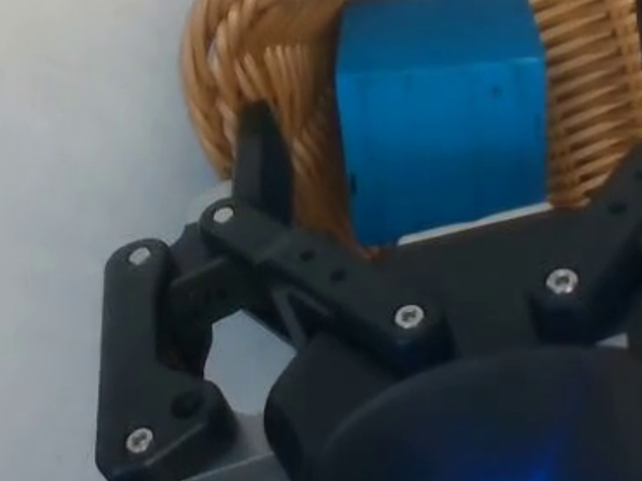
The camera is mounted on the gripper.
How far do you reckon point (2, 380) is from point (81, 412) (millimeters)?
32mm
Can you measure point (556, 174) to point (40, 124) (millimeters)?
164mm
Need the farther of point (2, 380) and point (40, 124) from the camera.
Point (2, 380)
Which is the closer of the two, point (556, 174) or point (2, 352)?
Point (556, 174)
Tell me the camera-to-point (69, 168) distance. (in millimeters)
347mm
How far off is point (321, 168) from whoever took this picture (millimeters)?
296mm
